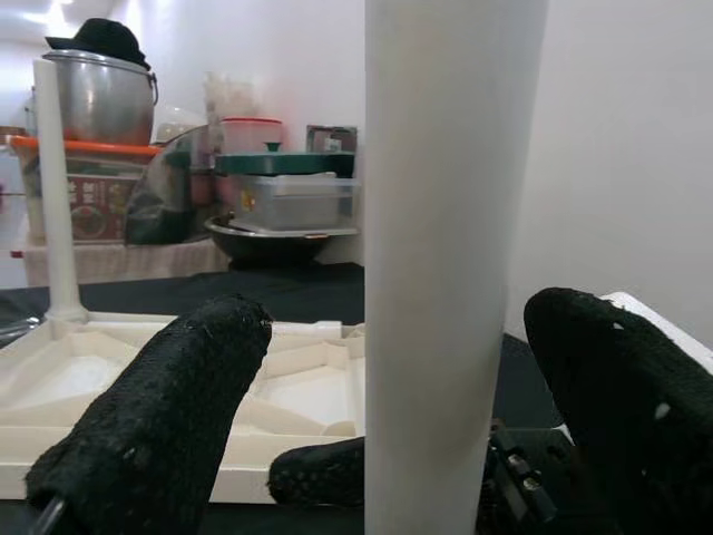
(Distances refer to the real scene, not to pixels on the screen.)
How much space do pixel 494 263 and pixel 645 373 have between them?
0.03 m

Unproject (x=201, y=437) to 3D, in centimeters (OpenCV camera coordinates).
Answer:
(-2.4, 2.6, 6.9)

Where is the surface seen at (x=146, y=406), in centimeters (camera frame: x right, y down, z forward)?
(-2.9, 1.9, 6.0)

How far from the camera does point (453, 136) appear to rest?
0.08 metres

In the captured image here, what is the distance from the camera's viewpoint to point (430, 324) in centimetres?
9.2

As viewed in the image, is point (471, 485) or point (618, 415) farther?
point (471, 485)

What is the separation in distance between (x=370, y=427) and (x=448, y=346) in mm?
32

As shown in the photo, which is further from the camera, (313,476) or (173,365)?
(313,476)

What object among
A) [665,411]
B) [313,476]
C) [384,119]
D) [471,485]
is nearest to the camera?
[665,411]

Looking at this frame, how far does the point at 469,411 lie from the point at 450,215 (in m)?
0.05

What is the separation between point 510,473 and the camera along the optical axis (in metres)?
0.15

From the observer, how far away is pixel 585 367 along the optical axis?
0.261 feet

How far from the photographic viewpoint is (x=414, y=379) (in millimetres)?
96

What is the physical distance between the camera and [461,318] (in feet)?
0.30

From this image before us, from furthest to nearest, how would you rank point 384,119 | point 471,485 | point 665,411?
point 471,485 → point 384,119 → point 665,411

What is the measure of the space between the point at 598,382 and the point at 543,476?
0.09m

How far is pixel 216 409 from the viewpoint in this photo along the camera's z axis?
0.07m

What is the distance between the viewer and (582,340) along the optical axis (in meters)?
0.08

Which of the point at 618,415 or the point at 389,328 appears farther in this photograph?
the point at 389,328

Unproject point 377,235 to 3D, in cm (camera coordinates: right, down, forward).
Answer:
(0.3, -0.6, 9.1)

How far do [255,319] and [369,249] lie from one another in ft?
0.10

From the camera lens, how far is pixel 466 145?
7.9cm
